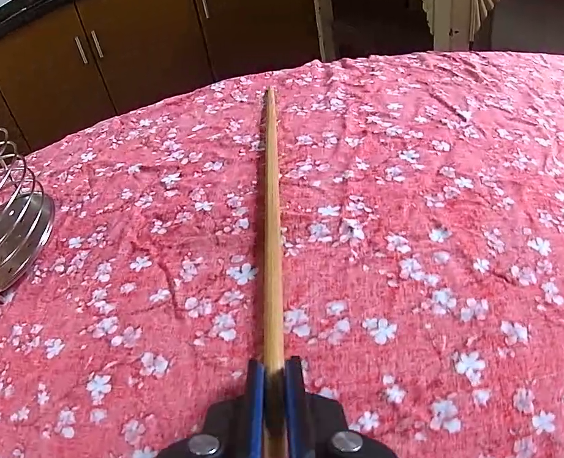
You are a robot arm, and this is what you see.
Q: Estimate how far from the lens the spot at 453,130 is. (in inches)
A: around 9.1in
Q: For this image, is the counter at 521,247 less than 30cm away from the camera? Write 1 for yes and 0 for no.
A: 1
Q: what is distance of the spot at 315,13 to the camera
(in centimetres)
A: around 122.4cm
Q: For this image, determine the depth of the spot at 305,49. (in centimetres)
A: around 131.9cm
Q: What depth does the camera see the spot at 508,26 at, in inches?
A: around 46.8in
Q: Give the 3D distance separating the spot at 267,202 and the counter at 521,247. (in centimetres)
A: around 12.7cm
